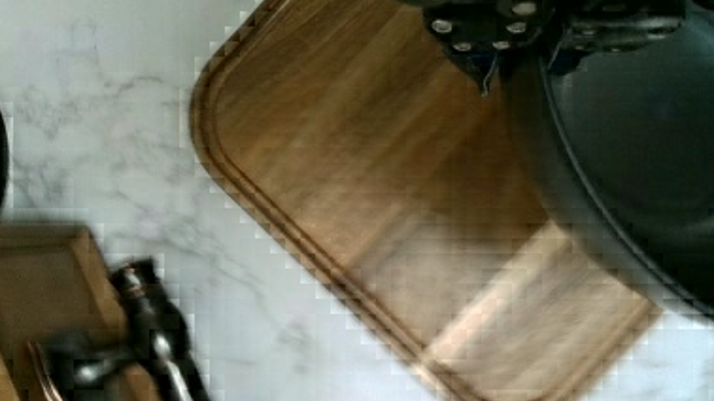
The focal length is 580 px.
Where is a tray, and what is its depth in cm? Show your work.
Location: (352, 137)
Endpoints: (244, 25), (603, 370)
Size in the image = √((603 - 244)² + (370 - 25)²) = 498 px
True size ≈ 30.4 cm
Depth = focal length × true size / size in the image = 580 × 30.4 / 498 = 35.4 cm
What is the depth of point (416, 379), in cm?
37.0
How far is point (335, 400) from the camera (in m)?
0.370
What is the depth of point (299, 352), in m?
0.370
